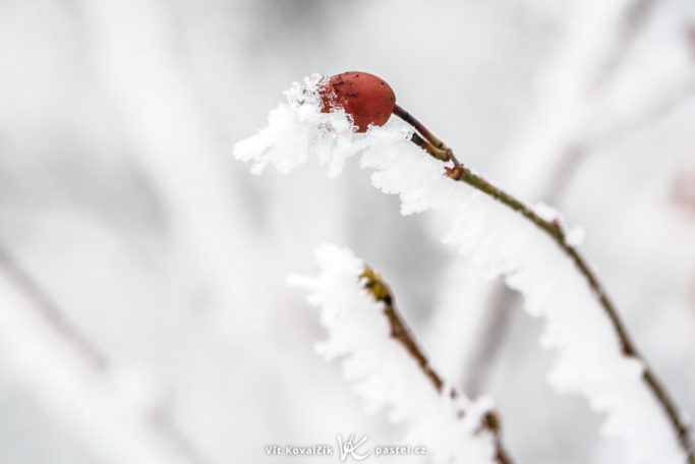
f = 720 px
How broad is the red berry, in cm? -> 1.2
